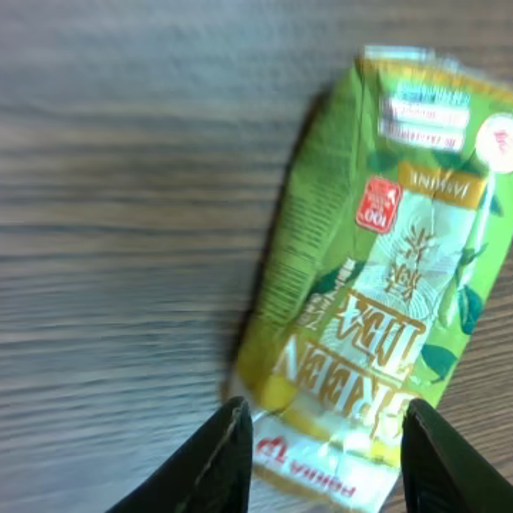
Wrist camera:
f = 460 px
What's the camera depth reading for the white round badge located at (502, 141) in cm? 12.3
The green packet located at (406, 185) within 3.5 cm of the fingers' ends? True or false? False
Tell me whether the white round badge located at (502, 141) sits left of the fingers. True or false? False
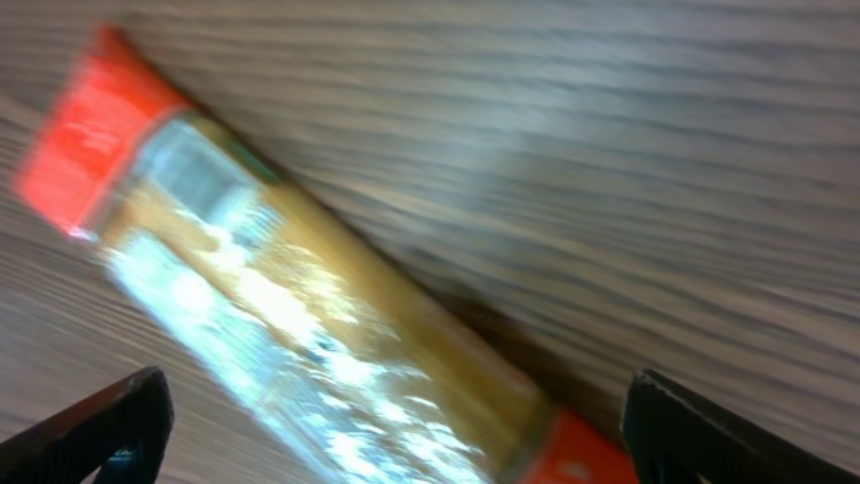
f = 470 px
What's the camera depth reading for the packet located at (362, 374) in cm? 16.4
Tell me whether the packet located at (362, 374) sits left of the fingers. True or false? True
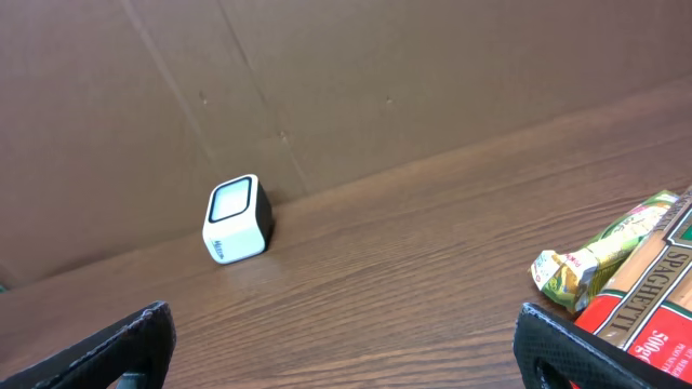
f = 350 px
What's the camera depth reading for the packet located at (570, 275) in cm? 25.0
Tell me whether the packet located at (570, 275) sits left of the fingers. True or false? False
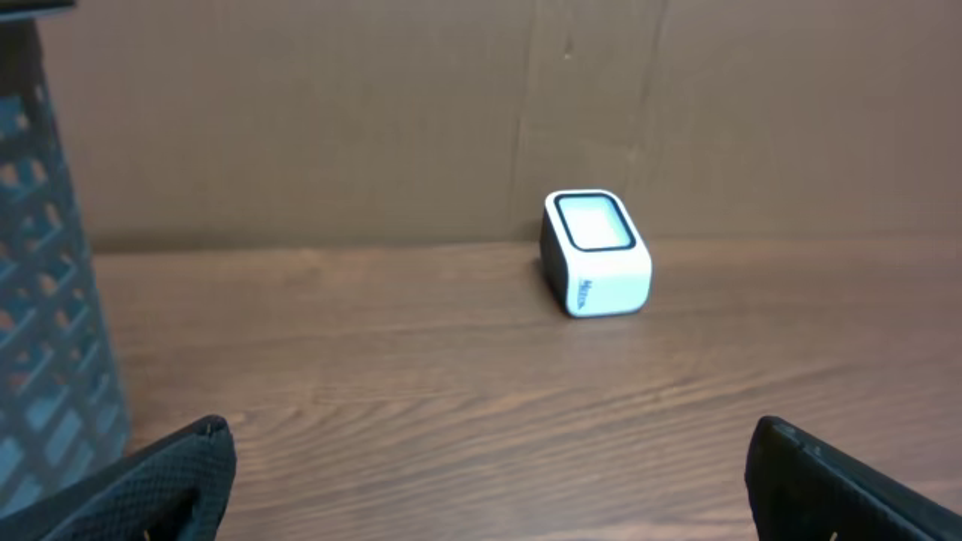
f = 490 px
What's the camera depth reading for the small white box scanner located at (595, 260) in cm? 47.6
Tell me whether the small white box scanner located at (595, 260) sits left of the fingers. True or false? False
